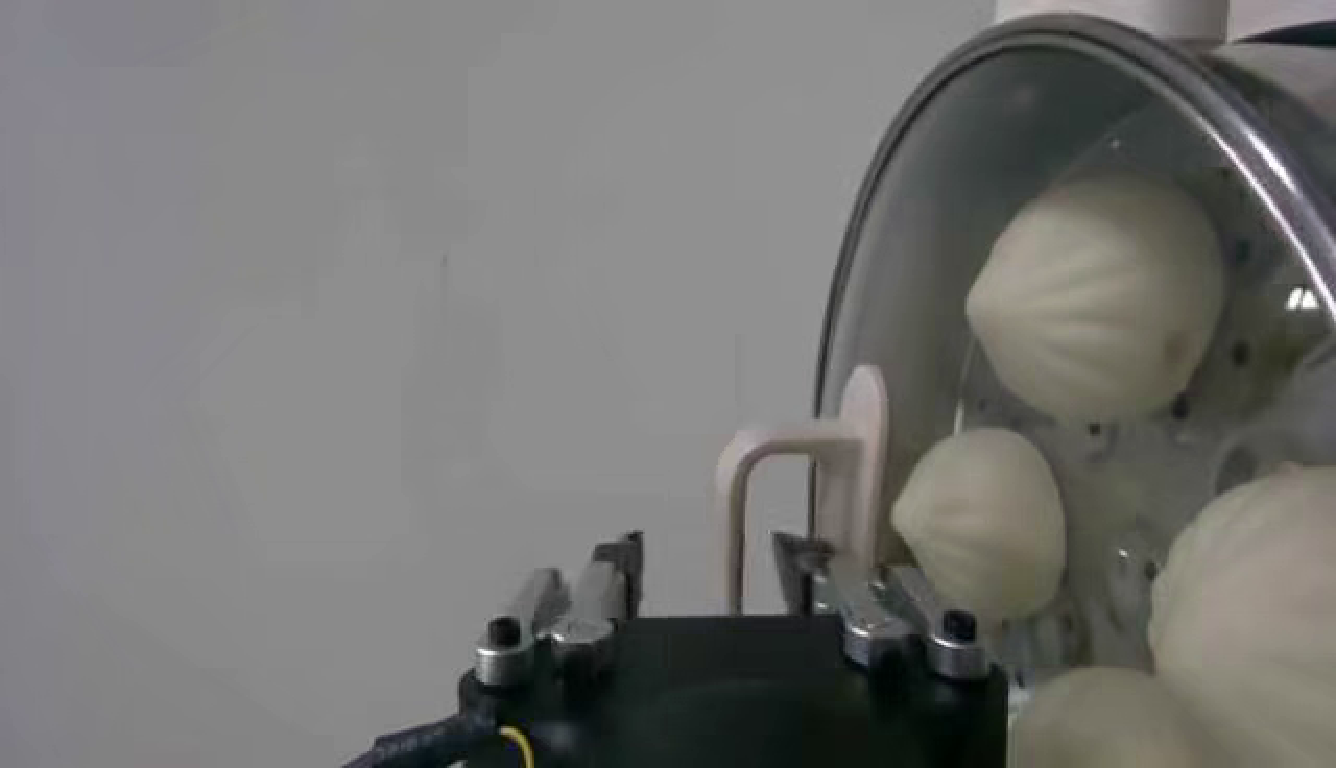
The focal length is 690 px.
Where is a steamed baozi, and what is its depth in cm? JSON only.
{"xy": [1096, 268], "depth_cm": 19.3}
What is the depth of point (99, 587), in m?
0.525
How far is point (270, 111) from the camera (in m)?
0.498
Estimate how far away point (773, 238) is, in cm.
51.1
